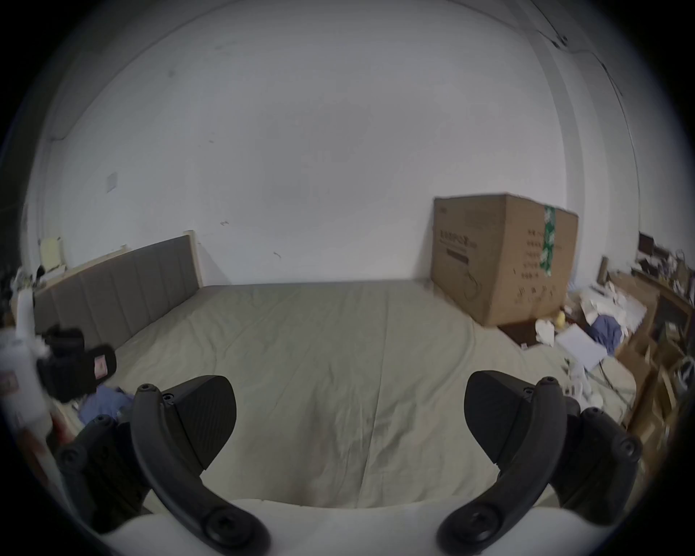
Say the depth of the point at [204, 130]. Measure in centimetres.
87.6 centimetres
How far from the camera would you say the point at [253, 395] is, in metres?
0.406 metres
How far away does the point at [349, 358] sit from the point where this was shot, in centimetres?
54.8 centimetres
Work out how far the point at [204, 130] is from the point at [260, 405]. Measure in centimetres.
150.5 centimetres
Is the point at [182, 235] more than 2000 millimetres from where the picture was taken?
no
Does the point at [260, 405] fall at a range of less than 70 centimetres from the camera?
yes
